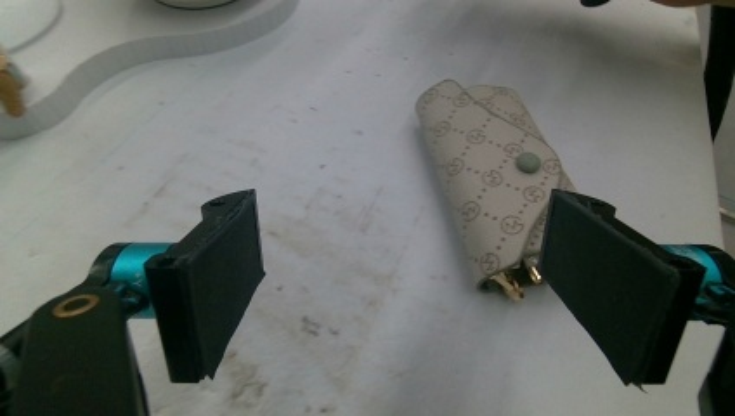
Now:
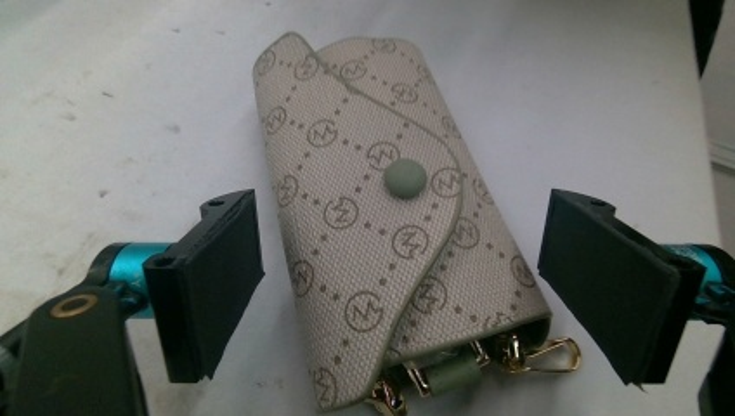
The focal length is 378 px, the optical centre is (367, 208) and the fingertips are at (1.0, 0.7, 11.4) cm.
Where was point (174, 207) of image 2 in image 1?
[367, 178]
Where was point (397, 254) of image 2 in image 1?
[527, 199]
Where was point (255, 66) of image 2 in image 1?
[421, 97]
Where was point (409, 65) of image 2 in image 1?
[516, 104]
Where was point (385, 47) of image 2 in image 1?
[501, 92]
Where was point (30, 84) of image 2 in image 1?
[265, 99]
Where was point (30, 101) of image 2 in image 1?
[267, 109]
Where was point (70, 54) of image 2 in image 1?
[286, 83]
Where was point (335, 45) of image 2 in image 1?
[471, 89]
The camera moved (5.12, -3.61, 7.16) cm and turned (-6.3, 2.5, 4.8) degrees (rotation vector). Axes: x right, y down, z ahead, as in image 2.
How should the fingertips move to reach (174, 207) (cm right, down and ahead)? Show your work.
Same point in image 1: (367, 178)
Lens distortion: small
Without the rotation = (367, 178) rotated by (6.3, -2.5, -4.8) degrees = (346, 136)
Parallax in x = 346 − 174 = 172 px
Pixels from centre = 346 − 367 = -21 px
Depth = (focal length × move right − pixels from centre × move ahead) / parallax = (378 × 5.12 − (-21) × 7.16) / 172 = (1935.36 − (-150.36)) / 172 = 2085.72 / 172 = 12.1 cm
Right of the camera = (x − centre x) × depth / focal length = (174 − 367) × 12.1 / 378 = -6.2 cm
Down from the camera = (y − centre y) × depth / focal length = (207 − 208) × 12.1 / 378 = 0.0 cm
Offset = (right, down, depth) − fingertips = (-6.2, 0.0, 12.1) − (1.0, 0.7, 11.4) = (-7.2, -0.7, 0.7) cm
Would the fingertips close on that exact spot? no
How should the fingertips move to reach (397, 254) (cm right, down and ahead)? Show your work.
Same point in image 1: (527, 199)
Lens distortion: small
Without the rotation = (527, 199) rotated by (6.3, -2.5, -4.8) degrees = (506, 145)
Parallax in x = 506 − 397 = 109 px
Pixels from centre = 506 − 367 = 139 px
Depth = (focal length × move right − pixels from centre × move ahead) / parallax = (378 × 5.12 − 139 × 7.16) / 109 = (1935.36 − 995.24) / 109 = 940.12 / 109 = 8.6 cm
Right of the camera = (x − centre x) × depth / focal length = (397 − 367) × 8.6 / 378 = 0.7 cm
Down from the camera = (y − centre y) × depth / focal length = (254 − 208) × 8.6 / 378 = 1.0 cm
Offset = (right, down, depth) − fingertips = (0.7, 1.0, 8.6) − (1.0, 0.7, 11.4) = (-0.3, 0.3, -2.8) cm
Would the fingertips close on that exact spot? maybe
